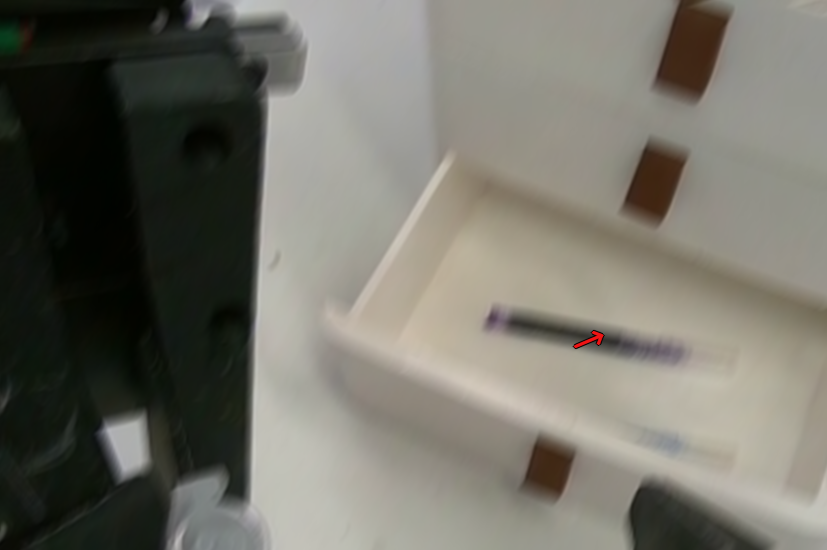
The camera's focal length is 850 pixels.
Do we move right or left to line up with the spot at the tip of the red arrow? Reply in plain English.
The lateral correction needed for the spot at the tip of the red arrow is to the right.

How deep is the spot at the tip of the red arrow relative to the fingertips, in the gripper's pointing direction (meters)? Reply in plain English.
The fingertips would draw level with the spot at the tip of the red arrow after a forward move of 0.257 metres.

